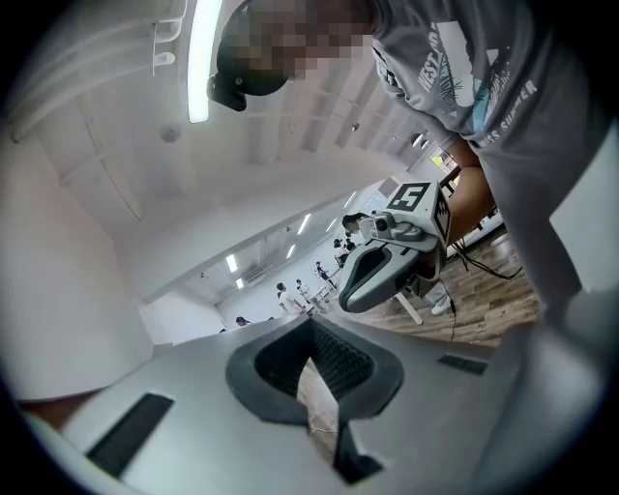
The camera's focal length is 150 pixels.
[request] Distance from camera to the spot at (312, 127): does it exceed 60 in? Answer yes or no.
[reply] Yes.
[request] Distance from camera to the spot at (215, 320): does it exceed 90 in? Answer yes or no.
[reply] Yes.
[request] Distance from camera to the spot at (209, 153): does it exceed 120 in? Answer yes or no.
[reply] No.
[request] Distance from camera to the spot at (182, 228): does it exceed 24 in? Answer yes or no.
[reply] Yes.
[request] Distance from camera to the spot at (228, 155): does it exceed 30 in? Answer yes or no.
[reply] Yes.
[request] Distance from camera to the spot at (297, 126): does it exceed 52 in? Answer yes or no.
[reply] Yes.
